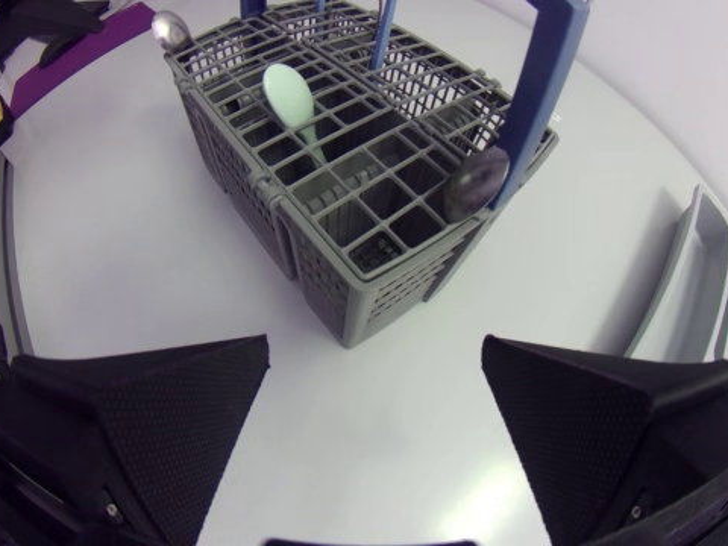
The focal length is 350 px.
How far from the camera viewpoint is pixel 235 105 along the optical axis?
0.154 m

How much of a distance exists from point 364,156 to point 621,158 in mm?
416

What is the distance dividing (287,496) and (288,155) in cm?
19.7

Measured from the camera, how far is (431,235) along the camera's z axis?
130 millimetres

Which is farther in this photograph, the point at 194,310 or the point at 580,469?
the point at 194,310

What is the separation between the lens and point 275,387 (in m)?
0.210

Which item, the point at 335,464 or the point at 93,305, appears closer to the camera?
the point at 335,464

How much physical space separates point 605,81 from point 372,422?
690 mm

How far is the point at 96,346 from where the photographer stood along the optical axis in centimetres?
20.3

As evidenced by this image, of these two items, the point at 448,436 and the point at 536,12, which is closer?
the point at 448,436

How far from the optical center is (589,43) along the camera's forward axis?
0.432 m

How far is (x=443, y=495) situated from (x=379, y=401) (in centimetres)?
7.9

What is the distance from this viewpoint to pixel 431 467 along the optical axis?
0.195 meters

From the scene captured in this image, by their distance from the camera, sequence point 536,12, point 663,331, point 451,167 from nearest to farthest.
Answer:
point 451,167 < point 663,331 < point 536,12

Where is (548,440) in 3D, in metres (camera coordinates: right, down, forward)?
(0.043, 0.040, 0.066)

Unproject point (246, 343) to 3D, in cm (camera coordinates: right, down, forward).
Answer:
(-3.2, 1.9, 8.9)

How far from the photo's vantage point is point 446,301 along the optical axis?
0.245 m

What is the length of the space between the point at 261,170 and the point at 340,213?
0.037 metres

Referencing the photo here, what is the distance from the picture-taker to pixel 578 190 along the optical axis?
31.1 centimetres

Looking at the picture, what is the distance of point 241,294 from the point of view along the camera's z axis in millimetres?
234

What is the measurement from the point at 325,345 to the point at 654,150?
1.856 feet

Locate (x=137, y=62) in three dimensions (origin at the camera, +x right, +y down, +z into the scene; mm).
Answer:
(-340, -302, 355)

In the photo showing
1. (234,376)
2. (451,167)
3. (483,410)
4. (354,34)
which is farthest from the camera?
(483,410)
